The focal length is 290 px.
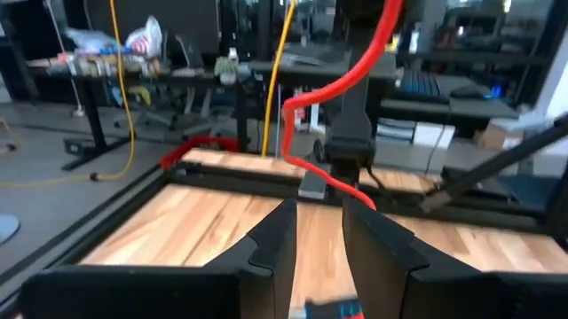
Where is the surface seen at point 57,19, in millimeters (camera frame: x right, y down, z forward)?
(-2664, -1656, 3297)

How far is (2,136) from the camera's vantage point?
2923 mm

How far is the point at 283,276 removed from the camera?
6.7 centimetres

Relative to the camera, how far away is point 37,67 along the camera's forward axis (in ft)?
6.540

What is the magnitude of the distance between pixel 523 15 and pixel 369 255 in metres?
3.883

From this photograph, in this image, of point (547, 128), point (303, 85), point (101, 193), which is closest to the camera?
point (547, 128)

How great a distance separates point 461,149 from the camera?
2.942 m

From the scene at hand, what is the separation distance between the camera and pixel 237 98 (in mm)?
2178

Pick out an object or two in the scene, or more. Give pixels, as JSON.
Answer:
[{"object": "cord", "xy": [309, 97]}]

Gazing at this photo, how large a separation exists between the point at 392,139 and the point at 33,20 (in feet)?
14.676

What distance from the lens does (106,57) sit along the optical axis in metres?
1.925

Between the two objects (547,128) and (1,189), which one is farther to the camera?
(1,189)

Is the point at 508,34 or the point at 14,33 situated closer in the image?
the point at 508,34

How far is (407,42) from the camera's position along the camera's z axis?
10.085ft

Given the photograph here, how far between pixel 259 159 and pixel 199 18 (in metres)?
2.909

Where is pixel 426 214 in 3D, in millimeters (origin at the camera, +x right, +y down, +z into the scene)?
(255, 96, 521)

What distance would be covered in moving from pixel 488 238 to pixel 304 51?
767 mm

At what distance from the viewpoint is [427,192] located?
0.526 m
